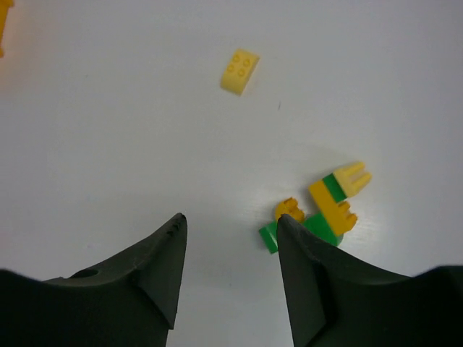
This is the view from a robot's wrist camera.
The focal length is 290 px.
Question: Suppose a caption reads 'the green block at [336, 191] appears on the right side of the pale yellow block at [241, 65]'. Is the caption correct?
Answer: yes

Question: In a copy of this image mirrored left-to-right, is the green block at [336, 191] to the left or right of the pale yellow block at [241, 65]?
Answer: left

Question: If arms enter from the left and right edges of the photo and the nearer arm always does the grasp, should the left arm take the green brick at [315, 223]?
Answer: no

